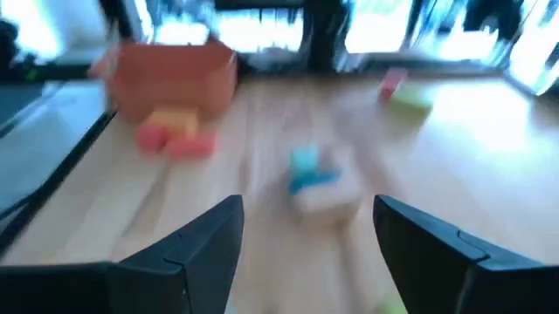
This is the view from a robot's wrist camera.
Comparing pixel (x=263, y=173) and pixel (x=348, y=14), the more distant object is pixel (x=348, y=14).
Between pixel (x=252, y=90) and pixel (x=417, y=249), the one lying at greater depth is pixel (x=252, y=90).
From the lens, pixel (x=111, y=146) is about 394 millimetres away.
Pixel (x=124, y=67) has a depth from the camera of 485 millimetres.
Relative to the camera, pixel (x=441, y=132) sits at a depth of 419 millimetres.
